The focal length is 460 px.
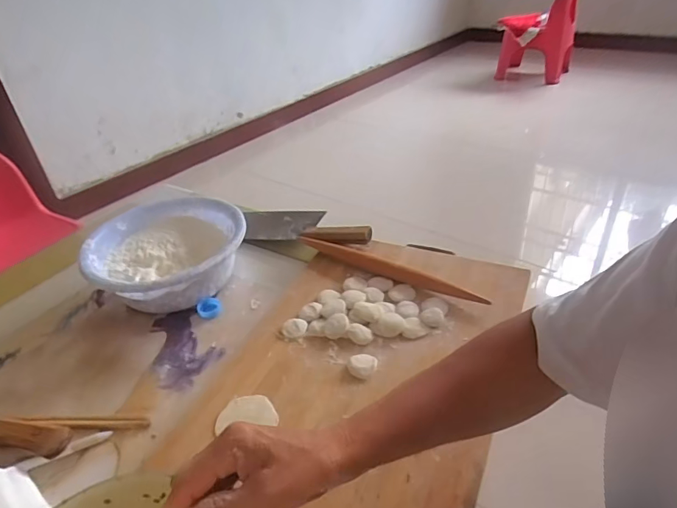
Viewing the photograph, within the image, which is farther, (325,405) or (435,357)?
(435,357)

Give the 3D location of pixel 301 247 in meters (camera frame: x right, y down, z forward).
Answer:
(-0.062, -0.011, 0.767)

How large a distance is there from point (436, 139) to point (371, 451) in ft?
3.187

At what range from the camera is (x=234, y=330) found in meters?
0.636

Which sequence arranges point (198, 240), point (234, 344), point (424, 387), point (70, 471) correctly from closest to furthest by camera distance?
point (424, 387), point (70, 471), point (234, 344), point (198, 240)

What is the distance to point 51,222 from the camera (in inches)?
52.42

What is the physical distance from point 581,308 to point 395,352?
0.870ft

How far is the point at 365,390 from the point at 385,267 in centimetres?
20.7

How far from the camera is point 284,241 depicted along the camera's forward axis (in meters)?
0.767

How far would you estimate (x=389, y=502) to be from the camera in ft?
1.341

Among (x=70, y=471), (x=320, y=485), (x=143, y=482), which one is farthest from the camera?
(x=70, y=471)

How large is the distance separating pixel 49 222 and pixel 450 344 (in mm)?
1252

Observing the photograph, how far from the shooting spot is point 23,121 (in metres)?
1.575

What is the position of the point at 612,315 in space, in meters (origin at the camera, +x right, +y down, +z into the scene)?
(0.181, 0.041, 0.303)

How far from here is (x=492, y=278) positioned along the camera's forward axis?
0.643 meters

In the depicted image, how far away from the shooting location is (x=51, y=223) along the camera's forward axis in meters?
1.331

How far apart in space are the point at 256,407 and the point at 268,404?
1.3 cm

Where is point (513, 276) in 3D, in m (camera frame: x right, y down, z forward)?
(0.246, 0.031, 0.645)

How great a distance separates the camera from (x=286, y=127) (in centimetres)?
210.6

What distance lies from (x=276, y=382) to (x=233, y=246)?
21.2 centimetres

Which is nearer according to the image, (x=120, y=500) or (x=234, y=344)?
(x=120, y=500)

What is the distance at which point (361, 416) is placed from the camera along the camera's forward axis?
13.12 inches

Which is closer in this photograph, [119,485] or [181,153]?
[119,485]
